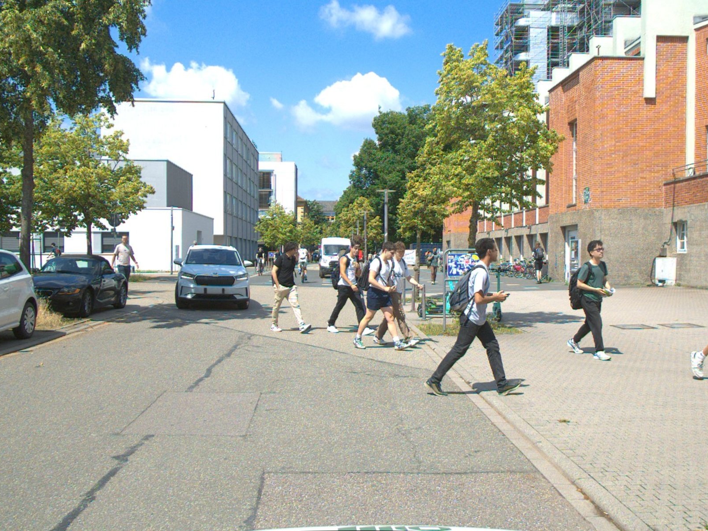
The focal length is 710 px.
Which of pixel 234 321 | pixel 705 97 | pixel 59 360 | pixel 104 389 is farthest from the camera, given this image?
pixel 705 97

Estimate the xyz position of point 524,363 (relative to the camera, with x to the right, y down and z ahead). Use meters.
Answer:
(2.53, 1.38, 10.57)

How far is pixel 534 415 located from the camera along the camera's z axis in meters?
7.14

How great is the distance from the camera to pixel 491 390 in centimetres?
859

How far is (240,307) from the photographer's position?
61.6 ft

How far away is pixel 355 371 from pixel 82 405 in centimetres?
375

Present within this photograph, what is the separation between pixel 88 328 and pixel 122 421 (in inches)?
315

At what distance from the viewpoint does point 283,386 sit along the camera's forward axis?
8.55 m

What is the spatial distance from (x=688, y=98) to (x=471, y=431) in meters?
27.3

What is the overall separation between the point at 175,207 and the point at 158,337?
46.4 metres

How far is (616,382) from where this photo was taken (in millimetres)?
9109

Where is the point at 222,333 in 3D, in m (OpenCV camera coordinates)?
(-2.56, 1.26, 13.92)

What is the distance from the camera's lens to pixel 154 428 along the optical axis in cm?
647

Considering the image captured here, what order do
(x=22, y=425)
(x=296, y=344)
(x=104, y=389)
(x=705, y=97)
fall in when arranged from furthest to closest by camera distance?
(x=705, y=97)
(x=296, y=344)
(x=104, y=389)
(x=22, y=425)

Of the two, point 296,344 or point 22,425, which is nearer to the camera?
point 22,425

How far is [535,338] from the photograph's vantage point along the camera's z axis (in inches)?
528

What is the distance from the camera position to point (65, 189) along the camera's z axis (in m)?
31.2

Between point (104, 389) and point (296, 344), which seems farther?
point (296, 344)

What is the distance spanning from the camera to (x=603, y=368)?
10.0 meters

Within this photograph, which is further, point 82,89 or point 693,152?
point 693,152

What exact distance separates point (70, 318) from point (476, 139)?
9668mm

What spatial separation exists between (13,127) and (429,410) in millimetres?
9775

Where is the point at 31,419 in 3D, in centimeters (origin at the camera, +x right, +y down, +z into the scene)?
(-300, 137, 668)
